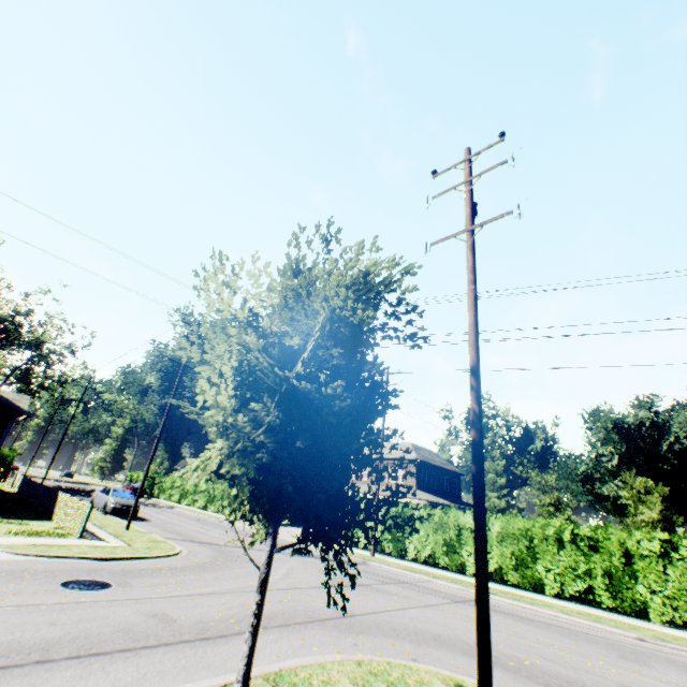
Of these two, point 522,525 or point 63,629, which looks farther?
point 522,525

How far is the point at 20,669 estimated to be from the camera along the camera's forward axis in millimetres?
4801

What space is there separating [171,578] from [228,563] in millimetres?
3444

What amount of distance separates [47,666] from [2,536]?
10689 millimetres

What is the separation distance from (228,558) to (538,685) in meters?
11.5

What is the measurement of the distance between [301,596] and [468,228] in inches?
447

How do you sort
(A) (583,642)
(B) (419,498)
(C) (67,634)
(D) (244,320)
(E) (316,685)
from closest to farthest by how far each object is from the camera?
(D) (244,320) → (E) (316,685) → (C) (67,634) → (A) (583,642) → (B) (419,498)

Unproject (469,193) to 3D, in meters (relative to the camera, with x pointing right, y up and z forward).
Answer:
(3.28, 3.90, 8.95)

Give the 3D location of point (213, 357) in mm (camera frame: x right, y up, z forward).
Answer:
(-1922, -214, 5062)

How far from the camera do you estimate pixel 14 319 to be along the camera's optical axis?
142ft

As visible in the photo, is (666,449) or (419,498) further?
(666,449)

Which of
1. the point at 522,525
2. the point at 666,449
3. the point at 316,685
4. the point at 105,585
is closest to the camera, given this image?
the point at 316,685

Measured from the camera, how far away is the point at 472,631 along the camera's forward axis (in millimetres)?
9188

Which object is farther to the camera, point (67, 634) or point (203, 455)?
point (67, 634)

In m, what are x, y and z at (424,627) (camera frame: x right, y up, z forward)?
(2.12, -7.41, 8.97)

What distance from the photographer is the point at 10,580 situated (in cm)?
811

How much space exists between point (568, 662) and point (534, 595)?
28.9ft

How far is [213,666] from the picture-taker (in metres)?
5.63

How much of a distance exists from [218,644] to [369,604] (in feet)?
18.0

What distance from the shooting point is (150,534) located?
16844 mm

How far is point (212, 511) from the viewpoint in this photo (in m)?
36.2

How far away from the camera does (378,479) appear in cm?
506

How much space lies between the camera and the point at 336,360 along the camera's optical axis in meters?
5.11
